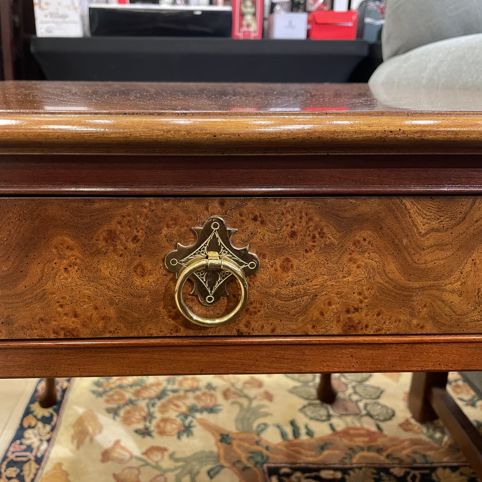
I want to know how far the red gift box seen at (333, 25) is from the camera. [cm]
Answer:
It's about 244.0 centimetres away.
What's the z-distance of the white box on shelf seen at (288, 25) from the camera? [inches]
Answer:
About 96.3 inches.
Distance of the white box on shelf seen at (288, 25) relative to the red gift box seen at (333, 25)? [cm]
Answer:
Close to 19.4 centimetres.
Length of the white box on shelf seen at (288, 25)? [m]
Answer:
Approximately 0.171 metres.
